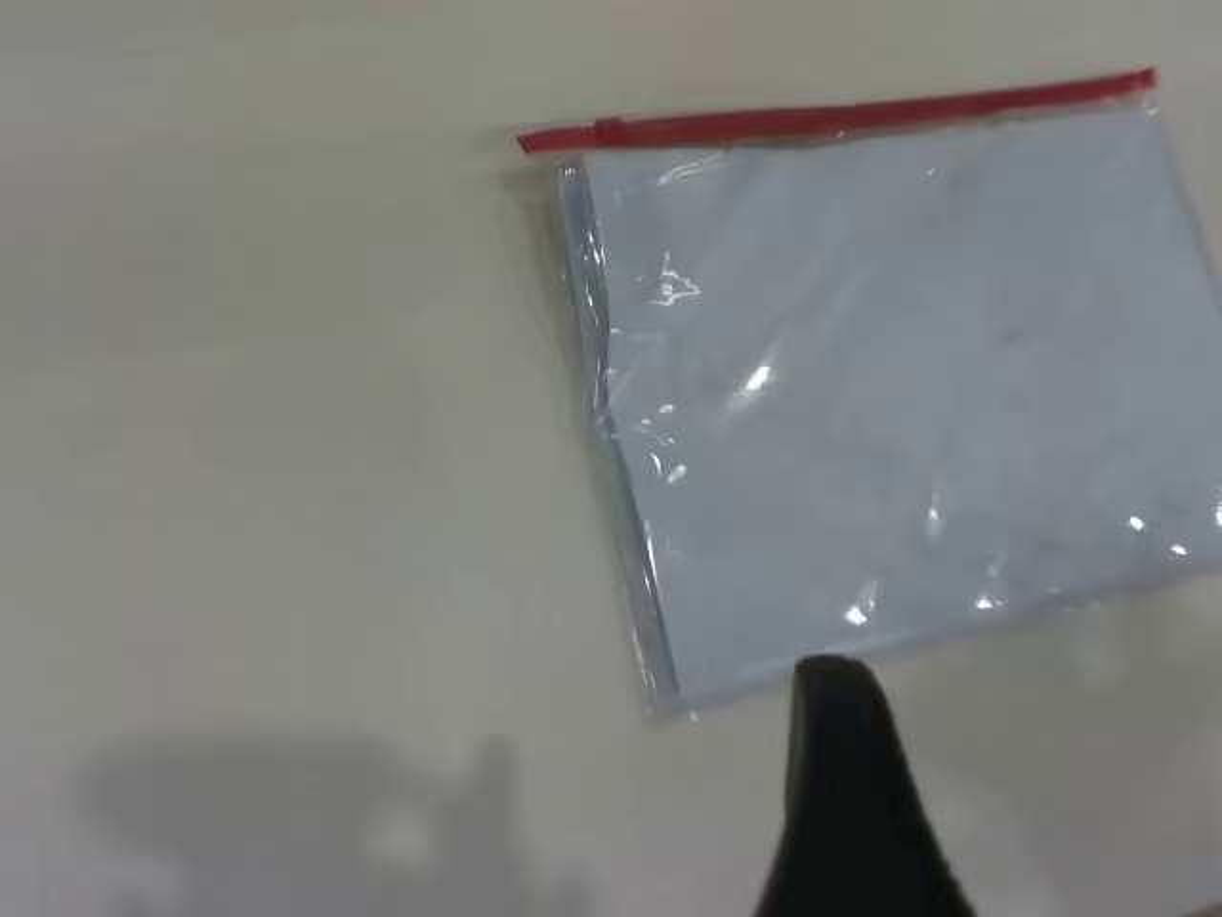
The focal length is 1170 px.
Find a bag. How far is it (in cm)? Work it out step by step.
Location: (896, 381)
Endpoints: (845, 106), (963, 628)
Apparent size = √((963 − 845)² + (628 − 106)²) = 535 px
Real size ≈ 21.8 cm
Depth = focal length × real size / apparent size = 1170 × 21.8 / 535 = 47.7 cm
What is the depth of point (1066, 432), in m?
0.47
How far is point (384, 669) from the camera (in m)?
0.40
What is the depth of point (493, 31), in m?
0.46
